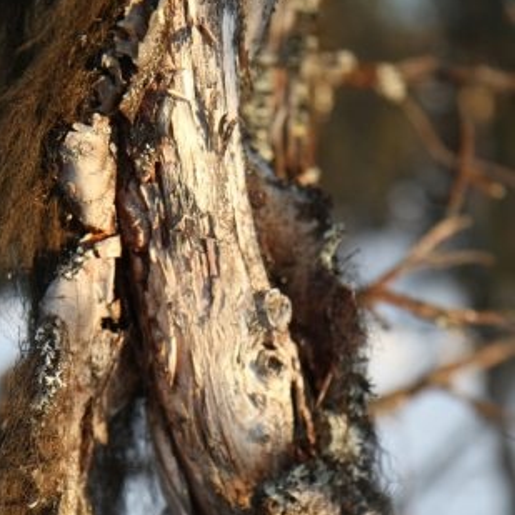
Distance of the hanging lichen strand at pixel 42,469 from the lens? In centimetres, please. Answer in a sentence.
In this image, the depth of the hanging lichen strand at pixel 42,469 is roughly 57.1 cm.
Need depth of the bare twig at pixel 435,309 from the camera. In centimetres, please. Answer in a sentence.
The bare twig at pixel 435,309 is at a depth of 80.2 cm.
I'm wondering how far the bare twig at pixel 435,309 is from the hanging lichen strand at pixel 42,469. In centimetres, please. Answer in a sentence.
The estimated distance from the bare twig at pixel 435,309 to the hanging lichen strand at pixel 42,469 is 28.7 cm.
